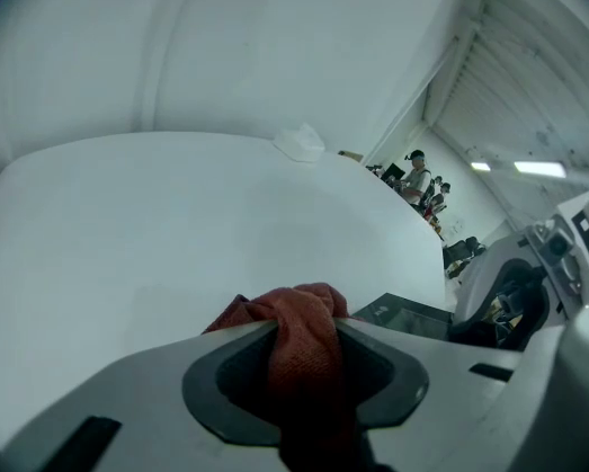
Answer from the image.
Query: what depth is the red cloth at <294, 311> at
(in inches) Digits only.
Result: 3.9
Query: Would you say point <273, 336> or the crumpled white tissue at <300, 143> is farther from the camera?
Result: crumpled white tissue at <300, 143>
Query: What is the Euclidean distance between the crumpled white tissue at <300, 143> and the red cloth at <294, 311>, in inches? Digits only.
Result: 15.2
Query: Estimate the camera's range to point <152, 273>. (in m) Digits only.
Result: 0.119
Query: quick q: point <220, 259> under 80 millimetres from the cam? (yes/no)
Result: no
